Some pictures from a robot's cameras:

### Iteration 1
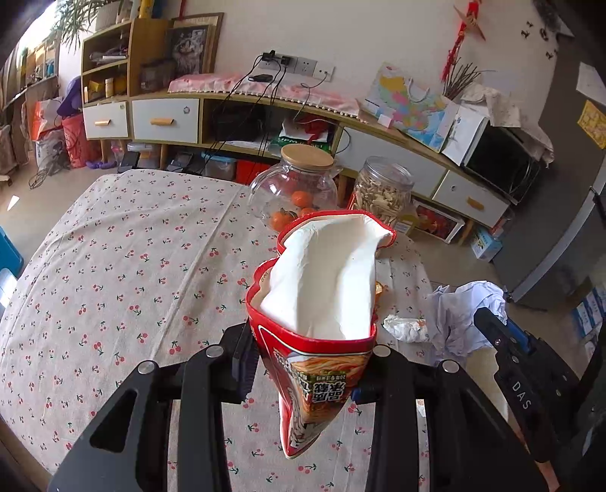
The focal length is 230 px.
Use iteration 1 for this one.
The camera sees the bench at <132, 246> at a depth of 0.297 m.
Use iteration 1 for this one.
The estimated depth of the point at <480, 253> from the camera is 1.064 m.

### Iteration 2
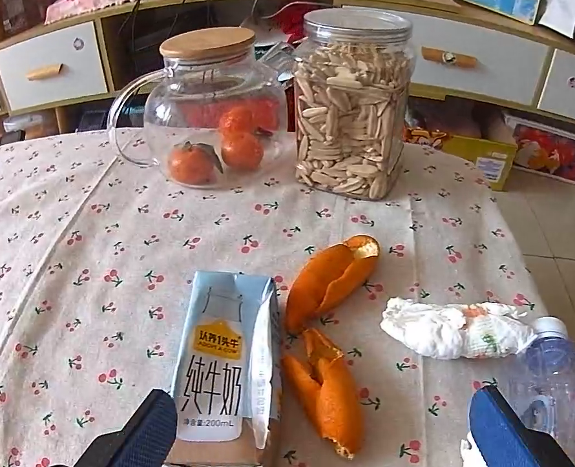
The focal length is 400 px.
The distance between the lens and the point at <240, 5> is 0.827 m.
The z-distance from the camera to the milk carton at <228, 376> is 0.199 m.
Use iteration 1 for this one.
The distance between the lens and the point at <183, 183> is 0.421 m.

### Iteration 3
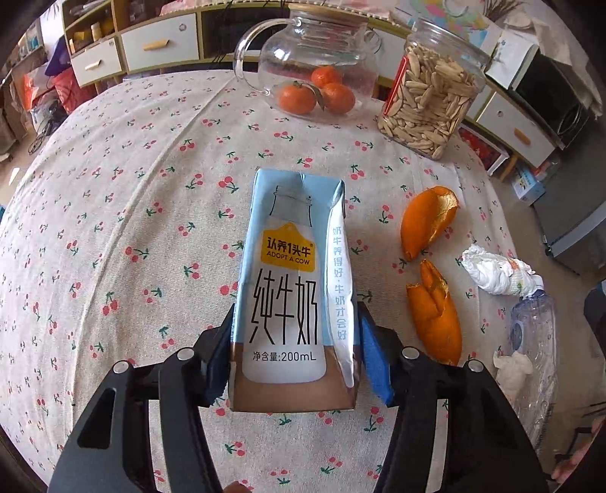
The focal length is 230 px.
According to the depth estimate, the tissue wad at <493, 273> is 0.140 m from the camera.
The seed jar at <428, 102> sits 0.173 m from the camera.
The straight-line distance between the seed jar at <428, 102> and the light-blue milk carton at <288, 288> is 0.226 m.

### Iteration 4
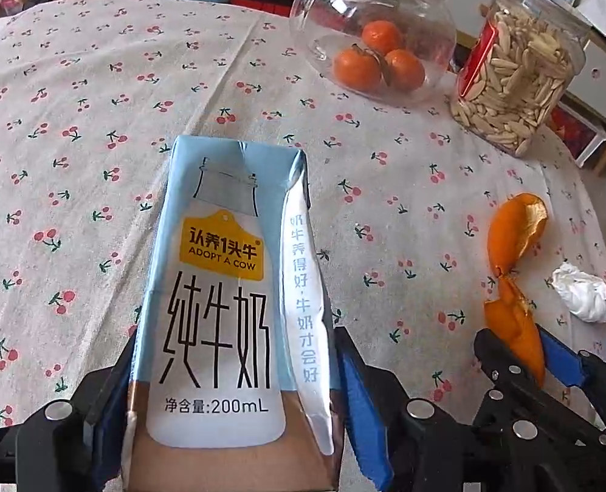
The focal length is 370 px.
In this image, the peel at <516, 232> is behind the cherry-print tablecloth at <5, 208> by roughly 0.054 m.
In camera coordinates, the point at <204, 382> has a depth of 0.088 m.
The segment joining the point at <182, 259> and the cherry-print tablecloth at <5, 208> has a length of 0.164 m.
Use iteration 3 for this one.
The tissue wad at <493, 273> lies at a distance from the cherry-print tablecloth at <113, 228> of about 0.305 m.
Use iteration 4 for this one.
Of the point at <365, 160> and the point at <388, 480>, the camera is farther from the point at <365, 160>.
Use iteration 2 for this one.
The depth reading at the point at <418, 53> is 0.767 m.
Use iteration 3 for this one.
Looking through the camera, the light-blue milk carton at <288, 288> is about 0.100 m away.
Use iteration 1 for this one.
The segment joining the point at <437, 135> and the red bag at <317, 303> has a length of 1.118 m.
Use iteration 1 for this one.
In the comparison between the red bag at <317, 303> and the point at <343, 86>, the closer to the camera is the red bag at <317, 303>.
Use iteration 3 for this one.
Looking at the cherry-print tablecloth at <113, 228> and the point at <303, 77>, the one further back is the point at <303, 77>.
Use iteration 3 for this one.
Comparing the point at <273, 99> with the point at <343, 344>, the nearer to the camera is the point at <343, 344>.
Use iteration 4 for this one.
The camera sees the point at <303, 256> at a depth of 0.115 m.
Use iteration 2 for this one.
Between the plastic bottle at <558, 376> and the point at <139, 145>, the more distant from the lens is the point at <139, 145>.
